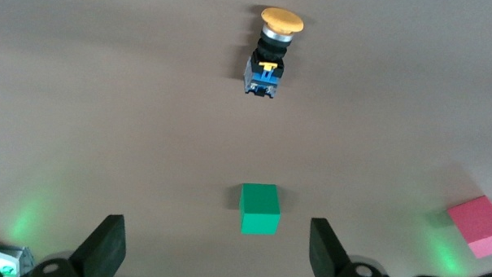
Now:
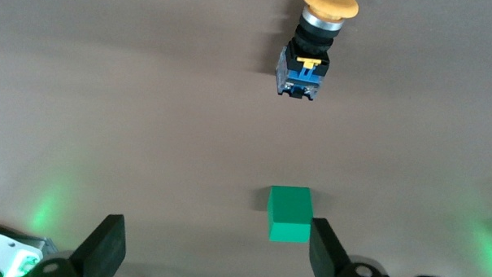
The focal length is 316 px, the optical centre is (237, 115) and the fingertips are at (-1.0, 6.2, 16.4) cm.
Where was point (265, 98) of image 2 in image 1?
[235, 99]
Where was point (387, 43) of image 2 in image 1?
[329, 54]
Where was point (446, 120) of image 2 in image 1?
[383, 121]
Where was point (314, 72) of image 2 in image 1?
[272, 74]
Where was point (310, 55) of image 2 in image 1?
[269, 61]
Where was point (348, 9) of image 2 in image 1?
[296, 25]
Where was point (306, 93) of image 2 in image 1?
[267, 92]
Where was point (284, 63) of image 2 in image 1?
[249, 69]
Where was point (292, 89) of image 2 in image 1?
[256, 89]
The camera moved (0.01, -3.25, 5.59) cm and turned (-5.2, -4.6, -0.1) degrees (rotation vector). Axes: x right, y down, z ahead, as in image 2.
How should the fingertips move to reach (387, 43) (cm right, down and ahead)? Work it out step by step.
Match in image 1: (329, 54)
Lens distortion: small
Corrected for the turn = (329, 54) rotated by (5.2, 4.6, 0.1) degrees = (360, 22)
Disparity in x = 360 − 387 = -27 px
Pixels from centre = 360 − 237 = 123 px
Depth = (focal length × move right − pixels from centre × move ahead) / disparity = (316 × 0.01 − 123 × 5.59) / (-27) = (3.16 − 687.57) / (-27) = -684.41 / (-27) = 25.3 cm
Right of the camera = (x − centre x) × depth / focal length = (387 − 237) × 25.3 / 316 = 12.0 cm
Down from the camera = (y − centre y) × depth / focal length = (43 − 115) × 25.3 / 316 = -5.8 cm
From the fingertips = (right, down, depth) − fingertips = (12.0, -5.8, 25.3) − (-1.0, 6.2, 16.4) = (13.0, -12.0, 8.9) cm
Between the fingers? no
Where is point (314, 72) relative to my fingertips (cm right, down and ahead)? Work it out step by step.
Match in image 1: (272, 74)
Lens distortion: small
Corrected for the turn = (272, 74) rotated by (5.2, 4.6, 0.1) degrees = (299, 44)
Disparity in y = 44 − 72 = -28 px
Pixels from centre = 44 − 115 = -71 px
Depth = (focal length × move down − pixels from centre × move ahead) / disparity = (316 × (-3.25) − (-71) × 5.59) / (-28) = (-1027 − (-396.89)) / (-28) = -630.11 / (-28) = 22.5 cm
Right of the camera = (x − centre x) × depth / focal length = (314 − 237) × 22.5 / 316 = 5.5 cm
Down from the camera = (y − centre y) × depth / focal length = (72 − 115) × 22.5 / 316 = -3.1 cm
From the fingertips = (right, down, depth) − fingertips = (5.5, -3.1, 22.5) − (-1.0, 6.2, 16.4) = (6.5, -9.3, 6.1) cm
Between the fingers? no
